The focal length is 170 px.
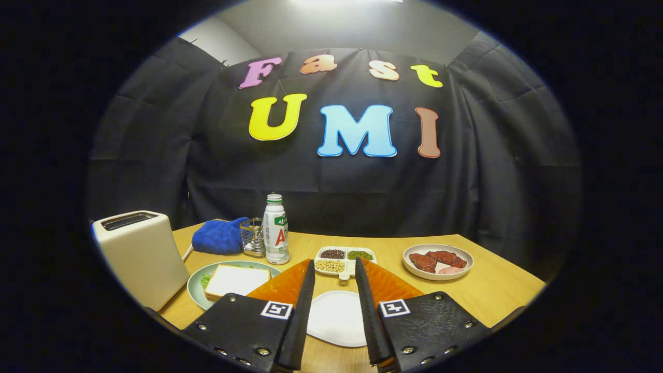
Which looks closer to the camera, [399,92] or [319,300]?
[319,300]

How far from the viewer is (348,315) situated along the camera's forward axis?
0.673ft

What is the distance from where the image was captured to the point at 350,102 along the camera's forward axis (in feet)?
2.278

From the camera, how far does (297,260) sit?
411 mm

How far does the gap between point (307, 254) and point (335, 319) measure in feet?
0.906

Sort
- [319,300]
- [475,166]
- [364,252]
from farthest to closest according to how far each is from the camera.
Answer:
[475,166] > [364,252] > [319,300]

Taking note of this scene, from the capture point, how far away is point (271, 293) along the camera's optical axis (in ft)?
0.256

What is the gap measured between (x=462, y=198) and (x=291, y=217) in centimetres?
82.9

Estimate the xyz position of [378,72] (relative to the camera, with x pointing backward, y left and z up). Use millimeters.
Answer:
(-677, -234, 757)

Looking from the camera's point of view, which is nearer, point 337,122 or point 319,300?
point 319,300

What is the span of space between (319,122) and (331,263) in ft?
2.178

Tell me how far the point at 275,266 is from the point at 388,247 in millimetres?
350

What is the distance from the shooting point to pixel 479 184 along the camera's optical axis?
0.658 meters

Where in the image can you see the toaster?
[140, 250]

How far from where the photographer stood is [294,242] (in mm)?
540

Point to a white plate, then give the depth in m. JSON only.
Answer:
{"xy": [337, 319], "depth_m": 0.194}

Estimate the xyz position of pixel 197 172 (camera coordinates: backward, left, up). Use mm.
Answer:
(-746, 821, 142)

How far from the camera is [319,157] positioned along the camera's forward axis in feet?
2.337

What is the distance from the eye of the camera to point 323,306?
22.6 cm

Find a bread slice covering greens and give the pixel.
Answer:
[238, 281]
